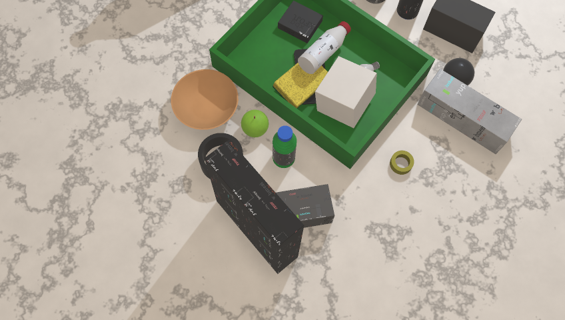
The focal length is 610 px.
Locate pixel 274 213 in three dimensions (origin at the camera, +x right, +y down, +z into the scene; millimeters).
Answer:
(-14, 90, 1030)

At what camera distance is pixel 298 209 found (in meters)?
1.240

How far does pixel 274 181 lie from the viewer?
4.344 ft

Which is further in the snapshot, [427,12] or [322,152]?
[427,12]

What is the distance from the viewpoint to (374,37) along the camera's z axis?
1427mm

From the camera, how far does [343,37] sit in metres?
1.380

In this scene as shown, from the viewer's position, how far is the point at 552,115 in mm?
1391

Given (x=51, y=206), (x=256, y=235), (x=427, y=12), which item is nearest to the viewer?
(x=256, y=235)

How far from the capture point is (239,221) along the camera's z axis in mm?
1217

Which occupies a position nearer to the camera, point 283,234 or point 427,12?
point 283,234

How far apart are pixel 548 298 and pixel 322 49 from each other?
699mm

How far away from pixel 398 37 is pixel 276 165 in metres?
0.396

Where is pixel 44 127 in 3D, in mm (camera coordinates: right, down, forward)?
(-528, -72, 1360)

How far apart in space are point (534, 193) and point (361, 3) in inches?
23.52

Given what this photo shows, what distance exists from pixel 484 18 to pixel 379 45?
0.240m

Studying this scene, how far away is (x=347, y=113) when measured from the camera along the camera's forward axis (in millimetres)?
1299

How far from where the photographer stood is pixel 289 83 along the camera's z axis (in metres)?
1.357

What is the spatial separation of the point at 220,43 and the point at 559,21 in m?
0.821

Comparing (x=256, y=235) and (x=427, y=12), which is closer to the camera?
(x=256, y=235)

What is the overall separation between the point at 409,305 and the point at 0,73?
1.041 meters

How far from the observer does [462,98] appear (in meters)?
1.323

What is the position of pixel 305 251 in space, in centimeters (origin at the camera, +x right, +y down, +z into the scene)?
(4.8, 18.9, 127.1)

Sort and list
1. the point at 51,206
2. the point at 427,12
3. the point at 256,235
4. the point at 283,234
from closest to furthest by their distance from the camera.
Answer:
the point at 283,234
the point at 256,235
the point at 51,206
the point at 427,12
